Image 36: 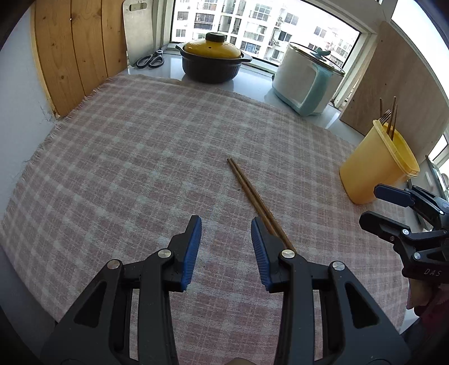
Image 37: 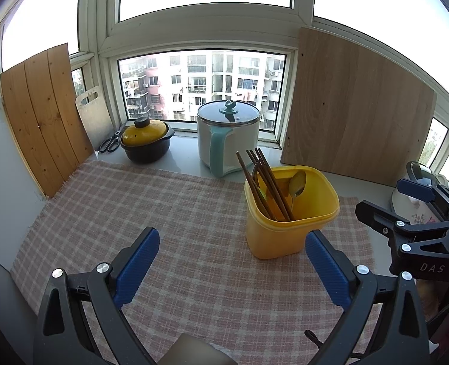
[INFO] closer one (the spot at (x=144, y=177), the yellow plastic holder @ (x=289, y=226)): The yellow plastic holder @ (x=289, y=226)
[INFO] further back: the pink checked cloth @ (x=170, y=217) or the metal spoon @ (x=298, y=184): The pink checked cloth
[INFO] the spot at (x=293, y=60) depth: 16.2 in
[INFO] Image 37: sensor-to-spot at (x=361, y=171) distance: 19.2 in
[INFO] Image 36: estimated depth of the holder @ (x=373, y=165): 8.3 in
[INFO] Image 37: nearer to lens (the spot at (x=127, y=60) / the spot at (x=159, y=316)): The spot at (x=159, y=316)
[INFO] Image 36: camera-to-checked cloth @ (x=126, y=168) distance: 8.8 in
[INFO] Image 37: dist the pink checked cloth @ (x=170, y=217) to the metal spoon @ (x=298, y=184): 11.0 in
